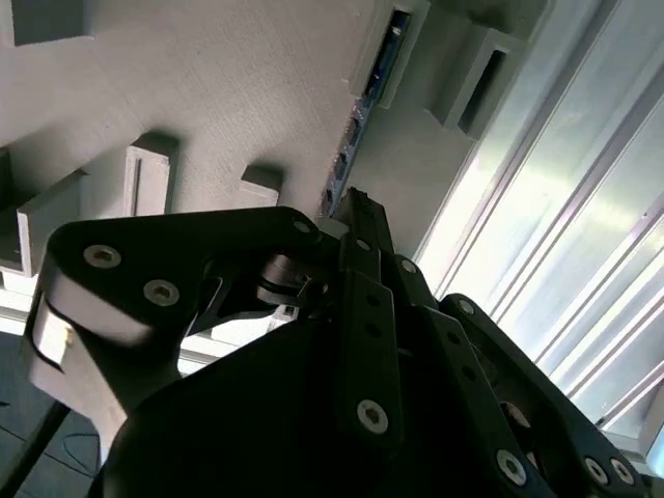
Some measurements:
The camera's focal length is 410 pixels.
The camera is 174 mm above the tabletop.
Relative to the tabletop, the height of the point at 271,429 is 135 mm.
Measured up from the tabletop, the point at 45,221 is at 27 mm.
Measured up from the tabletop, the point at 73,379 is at 123 mm.
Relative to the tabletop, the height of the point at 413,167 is 0 mm.
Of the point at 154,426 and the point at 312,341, the point at 154,426 is higher.
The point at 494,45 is 27 mm above the tabletop.
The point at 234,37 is 0 mm above the tabletop.
